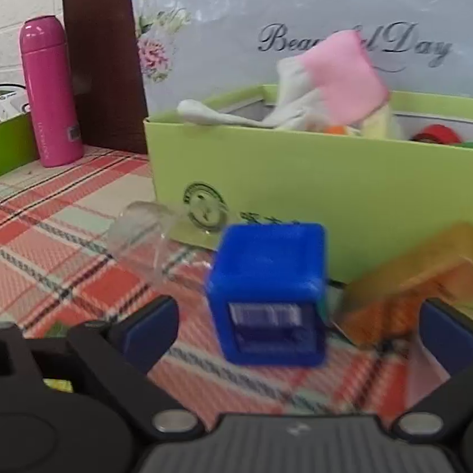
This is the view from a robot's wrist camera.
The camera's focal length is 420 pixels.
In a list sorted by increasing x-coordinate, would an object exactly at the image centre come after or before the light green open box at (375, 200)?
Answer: before
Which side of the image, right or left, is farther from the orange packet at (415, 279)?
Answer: left
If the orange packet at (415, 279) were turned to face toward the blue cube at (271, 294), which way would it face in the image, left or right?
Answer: left
